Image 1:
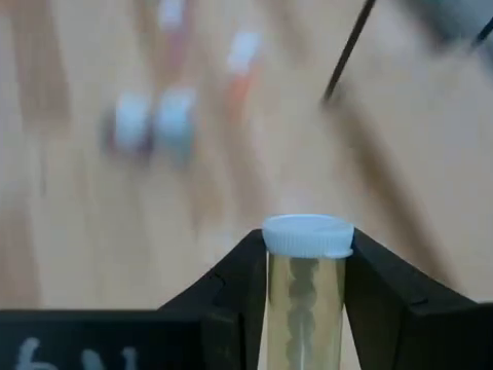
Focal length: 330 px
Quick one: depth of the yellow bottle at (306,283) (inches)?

3.4 in

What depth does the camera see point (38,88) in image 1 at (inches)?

14.6 in

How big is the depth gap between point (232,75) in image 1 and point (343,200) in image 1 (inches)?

2.3 in

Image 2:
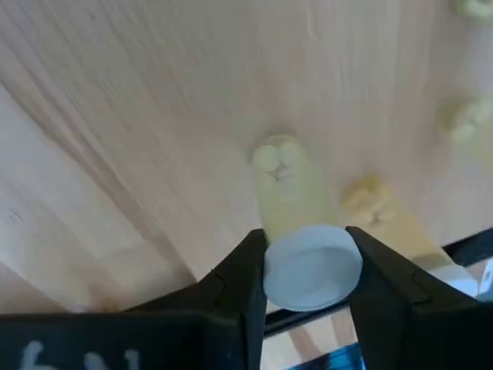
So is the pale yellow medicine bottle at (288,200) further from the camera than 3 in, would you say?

Yes

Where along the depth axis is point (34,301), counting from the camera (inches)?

8.9 in

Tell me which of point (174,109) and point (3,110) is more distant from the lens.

Point (3,110)

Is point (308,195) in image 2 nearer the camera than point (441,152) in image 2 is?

Yes

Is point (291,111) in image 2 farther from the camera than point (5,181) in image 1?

No

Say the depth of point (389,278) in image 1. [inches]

2.7 in

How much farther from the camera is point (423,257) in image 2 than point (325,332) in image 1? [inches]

1.1 in

